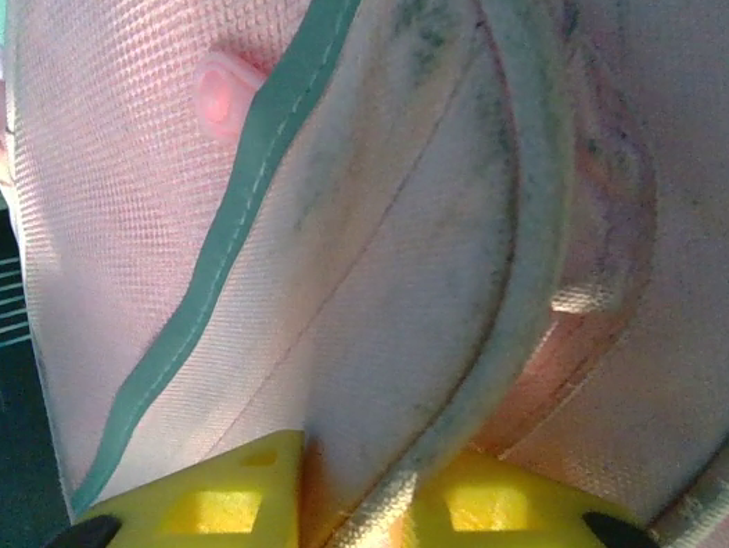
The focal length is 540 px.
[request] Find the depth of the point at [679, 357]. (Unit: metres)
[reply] approx. 0.08 metres
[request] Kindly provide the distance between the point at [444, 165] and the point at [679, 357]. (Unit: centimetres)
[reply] approx. 4 centimetres
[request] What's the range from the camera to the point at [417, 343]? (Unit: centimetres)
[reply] approx. 8 centimetres
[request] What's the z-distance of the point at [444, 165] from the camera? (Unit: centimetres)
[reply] approx. 7 centimetres
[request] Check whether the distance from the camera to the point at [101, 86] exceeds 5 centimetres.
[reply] yes
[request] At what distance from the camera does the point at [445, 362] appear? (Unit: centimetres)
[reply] approx. 7 centimetres
